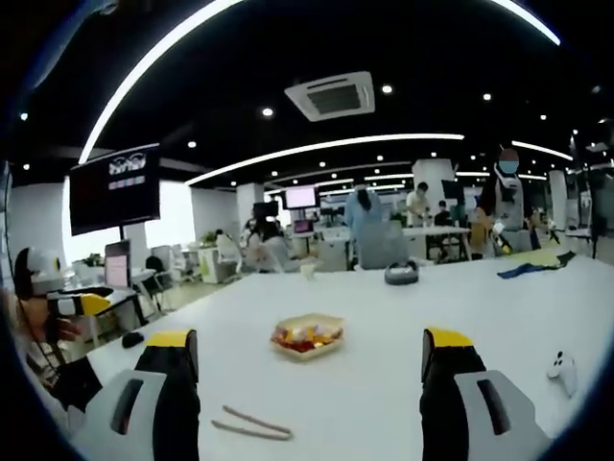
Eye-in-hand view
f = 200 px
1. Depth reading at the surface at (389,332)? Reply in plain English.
The surface at (389,332) lies at roughly 1.6 feet from the camera.
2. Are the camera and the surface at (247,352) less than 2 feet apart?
Yes.
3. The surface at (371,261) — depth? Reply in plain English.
Looking through the camera, the surface at (371,261) is about 5.1 feet away.
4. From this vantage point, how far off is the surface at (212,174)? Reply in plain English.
From the viewpoint of this photo, the surface at (212,174) is 15.3 feet away.
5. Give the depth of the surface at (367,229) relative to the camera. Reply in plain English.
The scene depth at the surface at (367,229) is 5.4 feet.
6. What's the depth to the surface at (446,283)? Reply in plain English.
From the lens, the surface at (446,283) is about 2.4 feet away.
